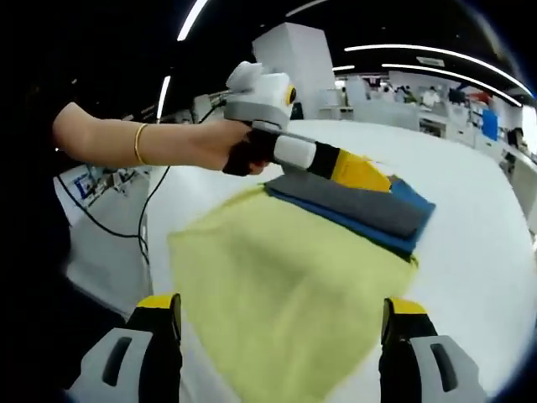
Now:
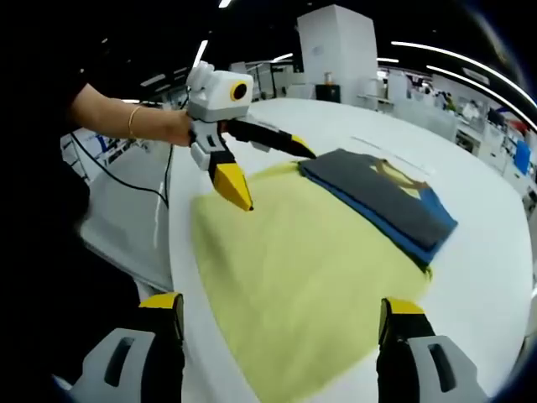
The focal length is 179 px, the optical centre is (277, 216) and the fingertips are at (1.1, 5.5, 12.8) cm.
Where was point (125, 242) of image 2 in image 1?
[110, 283]
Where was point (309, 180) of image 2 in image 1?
[276, 199]
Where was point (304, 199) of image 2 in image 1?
[273, 217]
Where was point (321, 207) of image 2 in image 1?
[291, 222]
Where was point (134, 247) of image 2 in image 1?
[120, 288]
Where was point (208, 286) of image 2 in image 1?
[191, 314]
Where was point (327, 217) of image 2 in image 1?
[298, 230]
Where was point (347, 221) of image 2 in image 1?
[318, 230]
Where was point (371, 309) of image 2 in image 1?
[359, 310]
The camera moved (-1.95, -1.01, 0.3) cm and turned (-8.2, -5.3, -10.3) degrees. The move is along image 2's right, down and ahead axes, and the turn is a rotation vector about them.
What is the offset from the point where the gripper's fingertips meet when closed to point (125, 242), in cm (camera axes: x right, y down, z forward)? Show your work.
Match in image 1: (110, 283)
Lens distortion: too large to triangulate
Depth by eye: about 19.3 cm
Right of the camera: about -22.7 cm
Down from the camera: about 3.9 cm
From the fingertips = (right, down, depth) - fingertips = (-22.7, 3.9, 19.3) - (1.1, 5.5, 12.8) = (-23.8, -1.6, 6.5) cm
Between the fingers? no
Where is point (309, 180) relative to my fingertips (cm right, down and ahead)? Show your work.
Match in image 1: (276, 199)
Lens distortion: small
Corrected for the turn = (276, 199) rotated by (8.2, 5.3, 10.3) degrees = (298, 174)
Parallax in x = 298 - 309 = -11 px
Pixels from centre = 298 - 277 = 21 px
Depth = (focal length * move right - pixels from centre * move ahead) / parallax = (179 * (-1.95) - 21 * 0.3) / (-11) = (-349.05 - 6.3) / (-11) = -355.35 / (-11) = 32.3 cm
Right of the camera: about 5.9 cm
Down from the camera: about -6.6 cm
From the fingertips = (right, down, depth) - fingertips = (5.9, -6.6, 32.3) - (1.1, 5.5, 12.8) = (4.8, -12.1, 19.5) cm
Between the fingers? no
